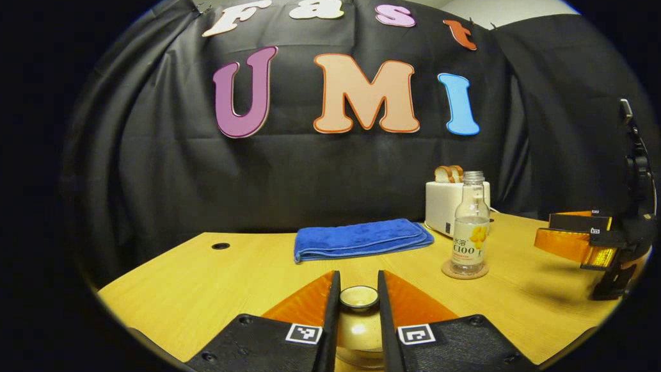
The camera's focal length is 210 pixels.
Quick check: how far is the spot at 420,54 from the spot at 495,272 in m? 0.831 m
From this vantage point, how far off is the spot at 262,248 in m? 0.487 m
What's the distance to the spot at 361,83 from the camera position in m? 0.570 m
Using depth, how far is the spot at 361,83 from the spot at 285,56 in m? 0.289 m
